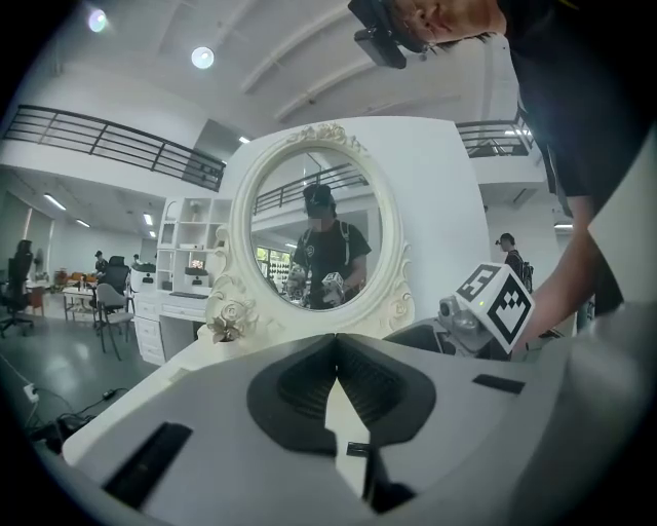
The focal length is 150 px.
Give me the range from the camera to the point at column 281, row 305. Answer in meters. approx. 0.411 m
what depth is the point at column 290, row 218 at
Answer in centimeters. approx. 50.0 cm
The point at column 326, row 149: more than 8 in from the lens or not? yes
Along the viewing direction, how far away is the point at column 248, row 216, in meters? approx. 0.414 m
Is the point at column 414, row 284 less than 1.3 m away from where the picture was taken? yes
